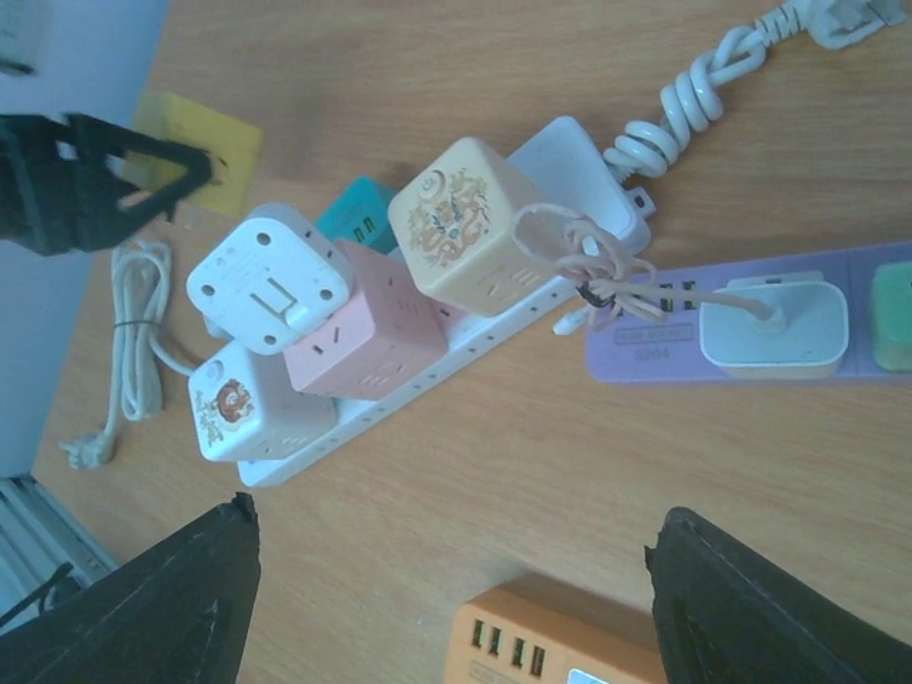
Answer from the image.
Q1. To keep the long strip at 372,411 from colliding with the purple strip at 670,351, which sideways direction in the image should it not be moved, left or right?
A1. right

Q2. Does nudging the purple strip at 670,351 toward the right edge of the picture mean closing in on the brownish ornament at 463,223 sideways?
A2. no

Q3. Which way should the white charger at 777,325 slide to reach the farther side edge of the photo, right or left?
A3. left

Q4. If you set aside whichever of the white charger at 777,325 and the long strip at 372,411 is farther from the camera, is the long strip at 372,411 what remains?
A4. no

